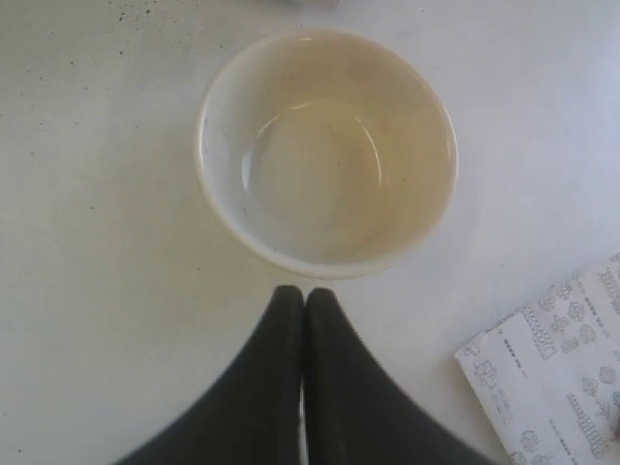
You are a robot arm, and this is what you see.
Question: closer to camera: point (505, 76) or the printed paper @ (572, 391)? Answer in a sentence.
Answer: Between point (505, 76) and the printed paper @ (572, 391), the one that comes first in depth is the printed paper @ (572, 391).

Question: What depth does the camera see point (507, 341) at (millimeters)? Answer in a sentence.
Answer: From where the picture was taken, point (507, 341) is about 307 mm away.

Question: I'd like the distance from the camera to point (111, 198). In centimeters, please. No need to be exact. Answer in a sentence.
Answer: Seen from the camera, point (111, 198) lies at a depth of 29 cm.

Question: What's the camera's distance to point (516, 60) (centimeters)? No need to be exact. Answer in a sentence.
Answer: The depth of point (516, 60) is 36 cm.

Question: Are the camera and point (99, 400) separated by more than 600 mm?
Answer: no

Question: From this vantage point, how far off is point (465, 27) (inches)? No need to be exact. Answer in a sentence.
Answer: From the lens, point (465, 27) is about 14 in away.

